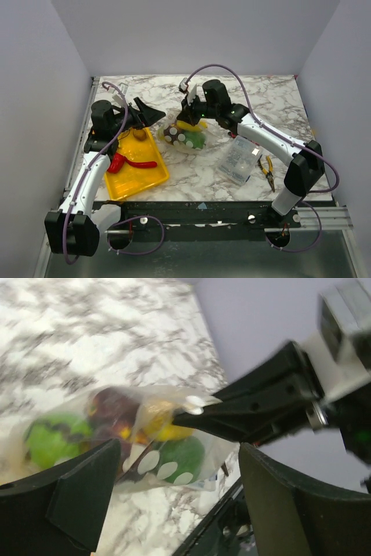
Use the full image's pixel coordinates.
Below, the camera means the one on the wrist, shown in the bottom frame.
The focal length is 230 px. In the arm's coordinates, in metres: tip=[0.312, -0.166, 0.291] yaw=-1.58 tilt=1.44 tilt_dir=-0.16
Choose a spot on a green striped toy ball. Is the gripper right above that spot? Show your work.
Green striped toy ball: pixel (48, 441)
Going straight down, the gripper lands at: (38, 497)
Error right in the picture ≈ -0.038 m, after correcting for the viewing angle (in raw pixels, the point is right of the landing spot)
Error up in the picture ≈ 0.037 m
Picture right, in the arm's axes = (cos(yaw), sin(yaw)) = (cos(-1.58), sin(-1.58)) = (-0.009, -1.000)
Picture up, in the arm's axes = (-sin(yaw), cos(yaw)) = (1.000, -0.009)
Move = error right × picture right + error up × picture up = -0.038 × (-0.009, -1.000) + 0.037 × (1.000, -0.009) = (0.037, 0.038) m
Goal = tip + move = (0.312, -0.166) + (0.037, 0.038) = (0.349, -0.128) m
Distance to move = √(0.037² + 0.038²) = 0.053 m
Lined up (within 0.02 m)? 0.053 ≥ 0.02, so no
